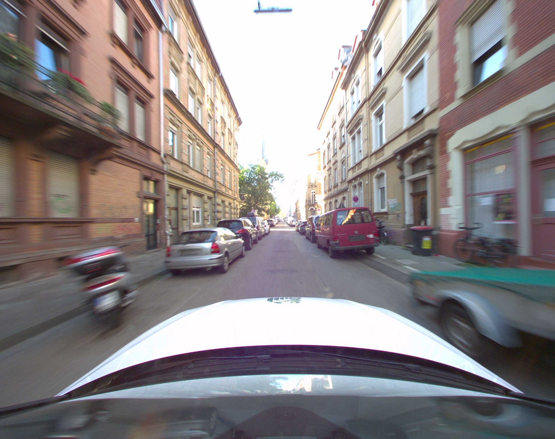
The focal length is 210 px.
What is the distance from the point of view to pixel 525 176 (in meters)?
5.15

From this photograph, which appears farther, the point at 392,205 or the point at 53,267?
the point at 392,205

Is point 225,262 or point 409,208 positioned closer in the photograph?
point 225,262

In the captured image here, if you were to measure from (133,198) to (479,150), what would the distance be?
41.7 ft

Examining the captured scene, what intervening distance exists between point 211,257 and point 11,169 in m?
5.02

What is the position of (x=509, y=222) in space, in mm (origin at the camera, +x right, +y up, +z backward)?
(6008, -99, -5468)

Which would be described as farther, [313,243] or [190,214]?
[190,214]

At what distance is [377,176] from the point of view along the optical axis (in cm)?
1277

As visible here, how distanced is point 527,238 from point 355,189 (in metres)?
11.8

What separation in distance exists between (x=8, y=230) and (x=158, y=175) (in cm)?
618

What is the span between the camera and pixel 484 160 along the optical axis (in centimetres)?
646

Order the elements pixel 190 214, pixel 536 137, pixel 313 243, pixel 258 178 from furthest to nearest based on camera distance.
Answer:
pixel 258 178
pixel 190 214
pixel 313 243
pixel 536 137

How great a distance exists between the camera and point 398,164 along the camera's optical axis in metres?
9.82

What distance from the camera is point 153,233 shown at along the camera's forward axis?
10.4 meters

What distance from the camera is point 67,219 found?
5922 mm

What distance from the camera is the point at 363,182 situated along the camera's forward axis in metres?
14.3

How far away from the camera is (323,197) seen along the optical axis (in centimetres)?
2874

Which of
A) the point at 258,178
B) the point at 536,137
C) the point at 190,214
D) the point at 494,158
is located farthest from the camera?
the point at 258,178

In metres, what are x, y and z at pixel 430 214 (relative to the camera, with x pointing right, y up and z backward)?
(5.77, 0.15, -8.02)

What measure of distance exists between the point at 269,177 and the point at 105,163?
3414 cm

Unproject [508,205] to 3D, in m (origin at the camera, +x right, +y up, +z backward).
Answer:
(6.02, 0.33, -5.50)

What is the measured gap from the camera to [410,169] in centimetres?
959

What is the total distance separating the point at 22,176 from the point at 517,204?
12178mm
